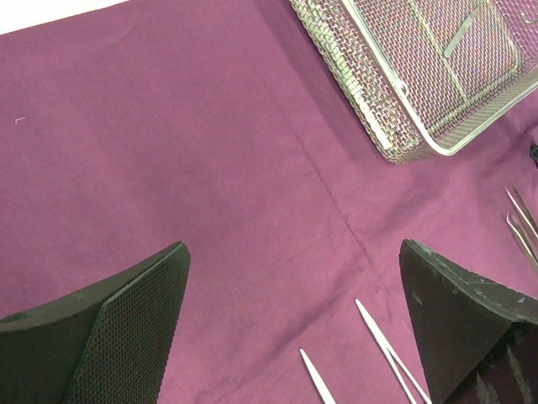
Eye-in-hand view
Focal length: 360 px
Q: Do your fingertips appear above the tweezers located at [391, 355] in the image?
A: Yes.
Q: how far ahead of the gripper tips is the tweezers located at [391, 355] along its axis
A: Around 0.026 meters.
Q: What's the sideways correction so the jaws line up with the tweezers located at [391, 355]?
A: 0.089 meters to the right.
